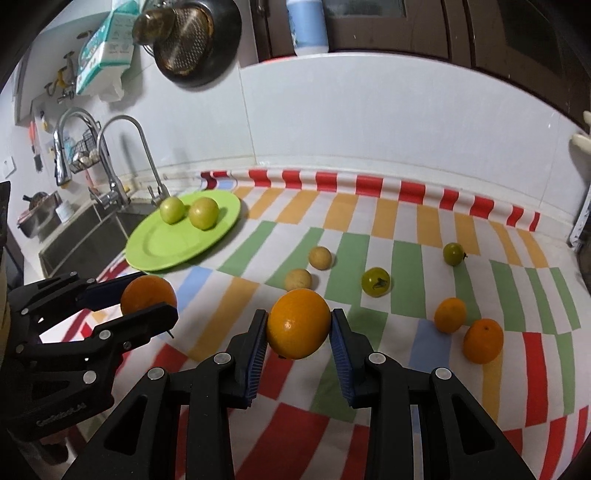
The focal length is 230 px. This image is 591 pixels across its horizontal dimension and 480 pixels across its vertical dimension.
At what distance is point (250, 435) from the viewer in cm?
13.3

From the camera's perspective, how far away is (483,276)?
217mm

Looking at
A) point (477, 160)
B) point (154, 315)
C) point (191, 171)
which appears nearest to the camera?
point (154, 315)

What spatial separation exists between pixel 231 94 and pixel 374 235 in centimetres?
36.6

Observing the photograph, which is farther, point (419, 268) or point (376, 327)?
point (419, 268)

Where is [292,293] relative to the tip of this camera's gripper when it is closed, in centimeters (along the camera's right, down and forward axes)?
(-0.4, -1.6, -1.4)

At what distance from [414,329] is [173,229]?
0.391 m

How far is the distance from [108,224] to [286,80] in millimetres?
627

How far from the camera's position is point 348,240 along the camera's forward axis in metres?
0.294

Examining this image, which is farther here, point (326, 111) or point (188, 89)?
point (188, 89)

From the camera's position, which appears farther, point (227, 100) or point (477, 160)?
point (227, 100)

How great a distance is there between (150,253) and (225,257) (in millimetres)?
147

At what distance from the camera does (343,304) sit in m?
0.222

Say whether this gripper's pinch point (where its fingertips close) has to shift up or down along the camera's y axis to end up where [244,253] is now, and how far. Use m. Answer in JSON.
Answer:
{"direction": "up", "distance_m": 0.037}

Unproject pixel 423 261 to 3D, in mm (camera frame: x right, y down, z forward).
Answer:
(153, 9, 250)

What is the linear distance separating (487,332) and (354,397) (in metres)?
0.159

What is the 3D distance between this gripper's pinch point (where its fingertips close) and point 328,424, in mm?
95

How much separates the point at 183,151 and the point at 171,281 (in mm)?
381

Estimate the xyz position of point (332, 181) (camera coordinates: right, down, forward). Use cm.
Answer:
(5.9, -12.7, 37.9)

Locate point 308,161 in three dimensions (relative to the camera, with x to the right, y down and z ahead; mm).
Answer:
(18, -171, 397)

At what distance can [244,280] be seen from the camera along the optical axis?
259 mm

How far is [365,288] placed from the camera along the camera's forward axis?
0.219 metres

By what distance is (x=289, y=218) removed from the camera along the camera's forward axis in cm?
34.7

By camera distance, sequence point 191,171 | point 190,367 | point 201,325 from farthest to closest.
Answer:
point 191,171, point 201,325, point 190,367

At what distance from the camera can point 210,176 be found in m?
0.473

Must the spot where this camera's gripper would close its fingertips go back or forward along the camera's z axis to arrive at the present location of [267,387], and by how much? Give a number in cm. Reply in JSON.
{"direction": "forward", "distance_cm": 3.6}

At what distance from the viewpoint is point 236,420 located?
0.469 feet
